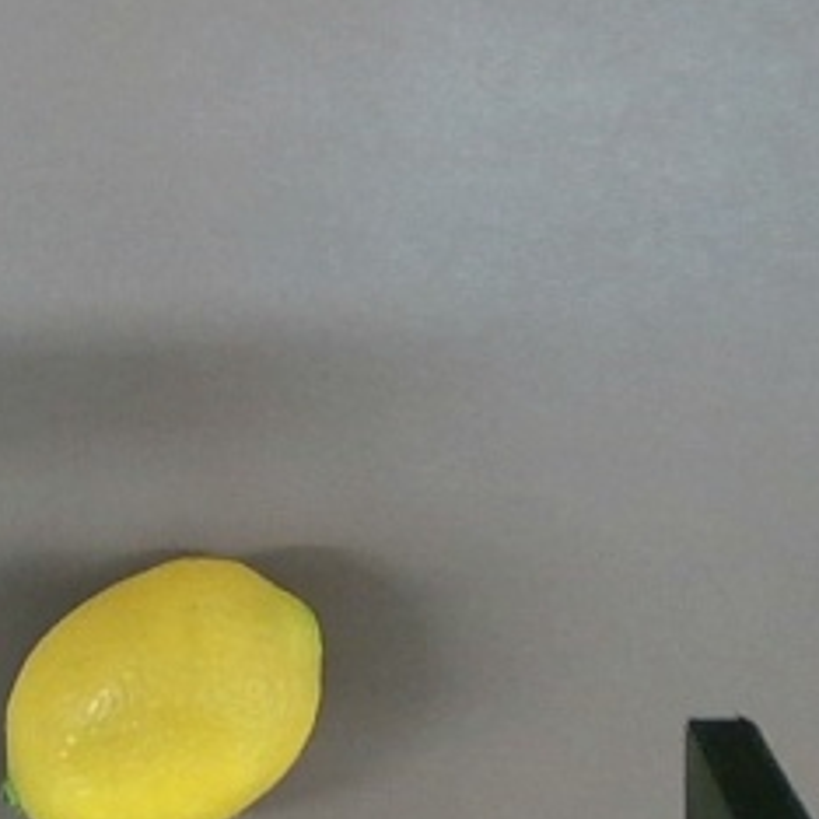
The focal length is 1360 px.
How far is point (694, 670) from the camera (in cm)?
37.7
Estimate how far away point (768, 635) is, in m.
0.376
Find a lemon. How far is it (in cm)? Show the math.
Pixel: (162, 705)
Edges: (69, 614), (257, 802)
Apparent size = √((257 − 69)² + (802 − 614)²) = 266 px
Actual size ≈ 6.5 cm
Distance from the camera = focal length × actual size / apparent size = 1360 × 6.5 / 266 = 33.2 cm
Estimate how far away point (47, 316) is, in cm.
37.6
